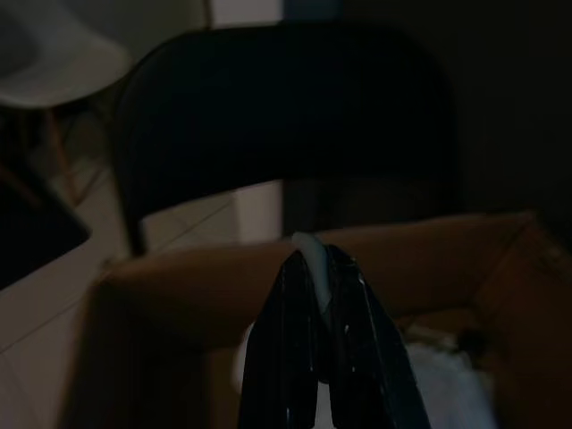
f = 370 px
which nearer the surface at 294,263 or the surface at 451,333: the surface at 294,263
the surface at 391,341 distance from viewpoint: 73 millimeters
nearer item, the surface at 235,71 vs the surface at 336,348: the surface at 336,348
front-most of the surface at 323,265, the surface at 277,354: the surface at 277,354
